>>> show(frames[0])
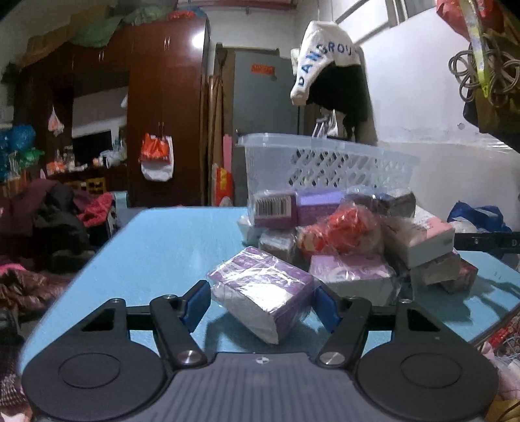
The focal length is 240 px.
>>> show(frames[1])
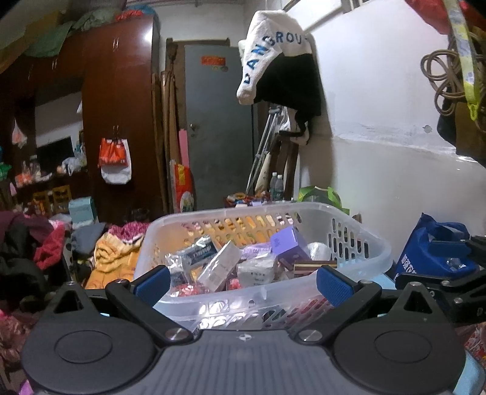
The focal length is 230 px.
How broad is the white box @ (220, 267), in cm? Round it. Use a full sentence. The width across the white box @ (220, 267) works out to 3 cm.
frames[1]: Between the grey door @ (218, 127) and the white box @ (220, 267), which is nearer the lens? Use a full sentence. Between the white box @ (220, 267) and the grey door @ (218, 127), the one that comes first in depth is the white box.
